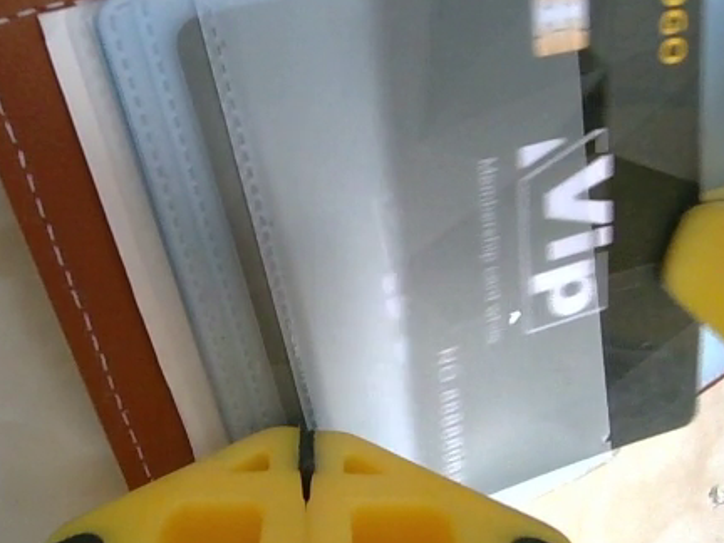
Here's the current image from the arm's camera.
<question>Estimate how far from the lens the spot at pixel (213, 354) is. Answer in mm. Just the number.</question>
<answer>82</answer>
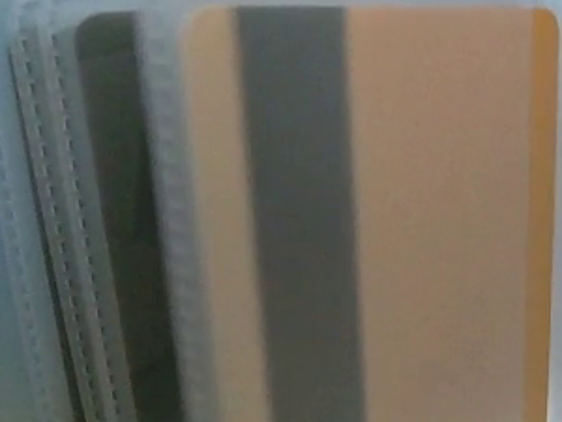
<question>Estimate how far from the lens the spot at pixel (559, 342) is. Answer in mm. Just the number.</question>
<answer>100</answer>
